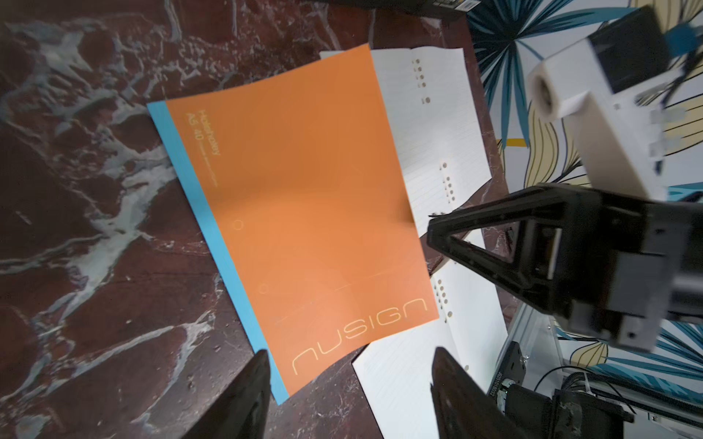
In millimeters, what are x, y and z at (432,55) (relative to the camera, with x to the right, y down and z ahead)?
(117, -215, 346)

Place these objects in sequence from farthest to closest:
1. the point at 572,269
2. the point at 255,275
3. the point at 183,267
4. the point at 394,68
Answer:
1. the point at 394,68
2. the point at 255,275
3. the point at 183,267
4. the point at 572,269

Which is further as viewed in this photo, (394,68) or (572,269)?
(394,68)

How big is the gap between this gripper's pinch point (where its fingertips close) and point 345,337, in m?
0.128

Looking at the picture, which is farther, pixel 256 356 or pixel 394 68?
pixel 394 68

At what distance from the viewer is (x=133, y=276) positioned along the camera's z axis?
0.143 m

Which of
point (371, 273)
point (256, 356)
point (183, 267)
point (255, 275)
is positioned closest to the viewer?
point (256, 356)

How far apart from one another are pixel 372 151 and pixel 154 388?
198 millimetres

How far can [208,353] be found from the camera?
0.163 meters

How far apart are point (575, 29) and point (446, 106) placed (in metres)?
0.259

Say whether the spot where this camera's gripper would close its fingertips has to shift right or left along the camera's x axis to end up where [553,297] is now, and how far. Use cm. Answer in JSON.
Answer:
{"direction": "right", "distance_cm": 11.3}

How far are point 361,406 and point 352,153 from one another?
0.224 metres

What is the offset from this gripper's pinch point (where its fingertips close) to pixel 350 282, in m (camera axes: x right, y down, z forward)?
(0.000, -0.001, 0.110)

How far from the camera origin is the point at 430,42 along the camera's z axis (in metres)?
0.356

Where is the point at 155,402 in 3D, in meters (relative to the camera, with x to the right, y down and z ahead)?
(-0.115, 0.102, 0.145)

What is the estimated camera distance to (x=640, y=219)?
10.8 cm

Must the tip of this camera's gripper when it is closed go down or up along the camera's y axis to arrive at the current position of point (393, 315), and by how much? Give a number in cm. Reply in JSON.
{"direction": "down", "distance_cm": 2.8}

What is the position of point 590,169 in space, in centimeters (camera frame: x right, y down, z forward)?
(14.5, -2.8, 14.8)

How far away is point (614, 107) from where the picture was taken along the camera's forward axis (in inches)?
4.84

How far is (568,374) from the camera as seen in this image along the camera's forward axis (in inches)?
24.88

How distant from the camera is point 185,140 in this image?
15.9 centimetres

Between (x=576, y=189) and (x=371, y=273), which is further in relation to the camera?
(x=371, y=273)

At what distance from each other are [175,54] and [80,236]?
4.64 inches

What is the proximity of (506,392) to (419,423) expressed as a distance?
210 mm

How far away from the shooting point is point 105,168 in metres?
0.138

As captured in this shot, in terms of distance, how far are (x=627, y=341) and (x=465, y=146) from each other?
1.084 ft

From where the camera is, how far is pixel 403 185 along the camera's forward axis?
192 millimetres
